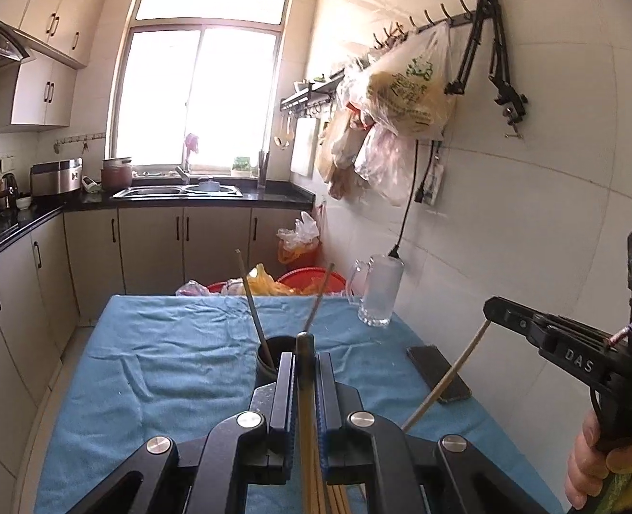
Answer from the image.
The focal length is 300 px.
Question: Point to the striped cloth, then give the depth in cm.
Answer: not in this picture

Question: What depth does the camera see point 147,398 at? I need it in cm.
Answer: ~34.7 cm

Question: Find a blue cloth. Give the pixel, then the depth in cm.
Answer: 164,373, 40.5 cm

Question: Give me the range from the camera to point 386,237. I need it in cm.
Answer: ~98.1 cm

